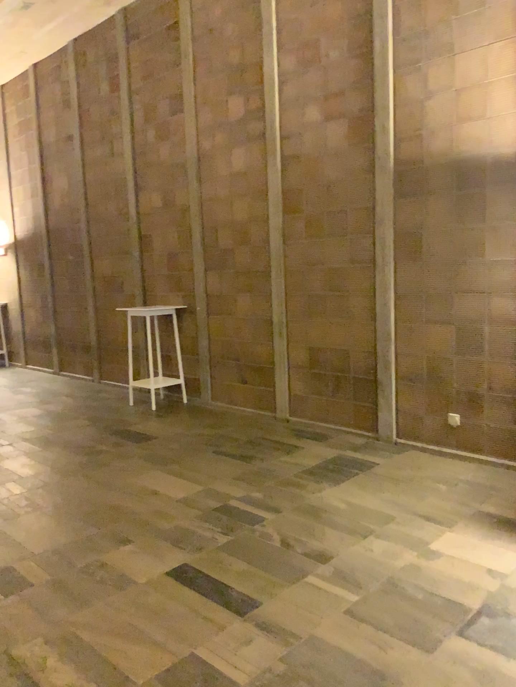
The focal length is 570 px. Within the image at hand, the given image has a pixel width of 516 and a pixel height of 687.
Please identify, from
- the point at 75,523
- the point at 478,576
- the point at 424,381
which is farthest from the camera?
the point at 424,381

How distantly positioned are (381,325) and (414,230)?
2.73 ft

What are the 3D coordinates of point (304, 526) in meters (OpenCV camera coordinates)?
(0.28, 1.15, 3.44)

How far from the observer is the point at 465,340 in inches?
174

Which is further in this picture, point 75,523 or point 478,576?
point 75,523

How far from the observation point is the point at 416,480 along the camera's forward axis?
4.09m

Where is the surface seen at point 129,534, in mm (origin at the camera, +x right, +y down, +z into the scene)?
(-762, 1182, 3398)

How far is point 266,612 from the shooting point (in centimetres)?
259

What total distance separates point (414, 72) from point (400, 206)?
3.37ft

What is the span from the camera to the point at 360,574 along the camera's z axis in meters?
2.87

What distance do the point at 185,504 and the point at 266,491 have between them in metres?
0.58

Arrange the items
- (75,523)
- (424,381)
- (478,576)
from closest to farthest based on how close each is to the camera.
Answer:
1. (478,576)
2. (75,523)
3. (424,381)

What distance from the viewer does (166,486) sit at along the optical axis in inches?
163

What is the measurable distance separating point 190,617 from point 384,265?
10.6ft

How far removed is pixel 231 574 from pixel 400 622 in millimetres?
872

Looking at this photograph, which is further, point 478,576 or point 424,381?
point 424,381

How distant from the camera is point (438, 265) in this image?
4504mm

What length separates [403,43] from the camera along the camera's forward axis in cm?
449

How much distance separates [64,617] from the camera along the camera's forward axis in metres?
2.61

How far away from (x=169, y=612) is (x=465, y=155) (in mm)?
3645

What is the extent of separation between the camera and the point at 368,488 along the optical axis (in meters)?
3.98

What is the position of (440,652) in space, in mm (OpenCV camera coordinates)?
(735, 1266, 2281)
